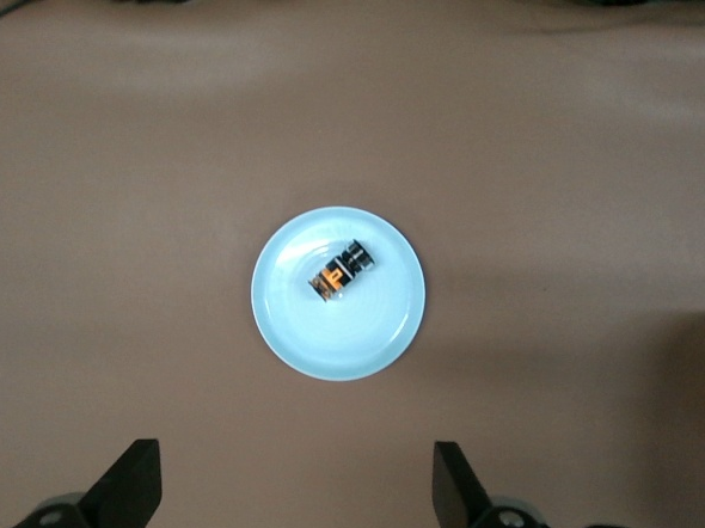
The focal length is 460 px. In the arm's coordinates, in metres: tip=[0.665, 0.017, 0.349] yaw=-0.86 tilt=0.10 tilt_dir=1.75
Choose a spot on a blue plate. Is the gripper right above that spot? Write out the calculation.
Blue plate: at (348, 337)
Where the gripper would land: (345, 336)
Error right in the image ≈ 0.003 m
Error up in the image ≈ -0.001 m
Image right, in the arm's axes = (cos(yaw), sin(yaw)) = (cos(-0.86), sin(-0.86)) = (0.652, -0.758)
Image up, in the arm's axes = (-sin(yaw), cos(yaw)) = (0.758, 0.652)
Move = error right × image right + error up × image up = 0.003 × (0.652, -0.758) + (-0.001) × (0.758, 0.652) = (0.001, -0.003) m
New position = tip + move = (0.665, 0.017) + (0.001, -0.003) = (0.666, 0.014) m
Length of the move = √(0.001² + (-0.003)²) = 0.003 m
Lined up (within 0.02 m)? 0.003 < 0.02, so yes
